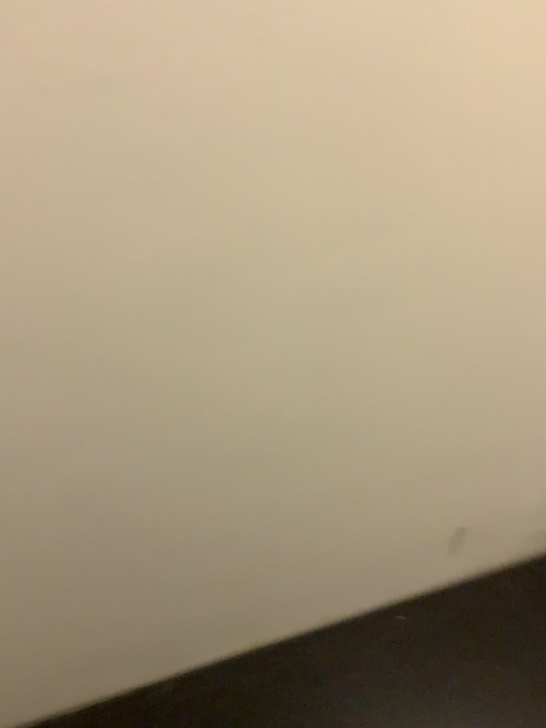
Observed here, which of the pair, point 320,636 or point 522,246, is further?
point 320,636

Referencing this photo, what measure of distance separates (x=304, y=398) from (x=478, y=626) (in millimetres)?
666

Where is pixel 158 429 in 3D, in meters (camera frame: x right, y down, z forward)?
(-0.13, 0.08, 0.79)

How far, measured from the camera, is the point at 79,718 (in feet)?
3.81

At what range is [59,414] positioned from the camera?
2.39 feet

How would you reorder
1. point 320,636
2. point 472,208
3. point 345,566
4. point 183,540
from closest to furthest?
point 472,208, point 183,540, point 345,566, point 320,636

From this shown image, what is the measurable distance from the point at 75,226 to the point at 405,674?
37.7 inches

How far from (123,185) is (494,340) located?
51 cm

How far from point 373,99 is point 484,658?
0.98 meters

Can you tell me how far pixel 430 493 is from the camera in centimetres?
106

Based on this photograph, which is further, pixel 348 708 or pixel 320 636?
pixel 320 636

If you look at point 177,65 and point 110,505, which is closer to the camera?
point 177,65

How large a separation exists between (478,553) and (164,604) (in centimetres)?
58

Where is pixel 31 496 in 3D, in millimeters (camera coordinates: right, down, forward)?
(-283, 155, 797)

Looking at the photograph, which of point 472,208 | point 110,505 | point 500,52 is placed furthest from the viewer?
point 110,505

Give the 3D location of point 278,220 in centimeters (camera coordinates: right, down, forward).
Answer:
(1, -14, 65)

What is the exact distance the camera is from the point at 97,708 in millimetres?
1171

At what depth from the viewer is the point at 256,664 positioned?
120 cm

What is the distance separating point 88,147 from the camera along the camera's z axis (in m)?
0.55

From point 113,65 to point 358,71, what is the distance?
20 centimetres

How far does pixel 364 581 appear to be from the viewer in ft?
3.93

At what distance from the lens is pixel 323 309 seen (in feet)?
2.43

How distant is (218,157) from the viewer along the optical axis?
0.59 m
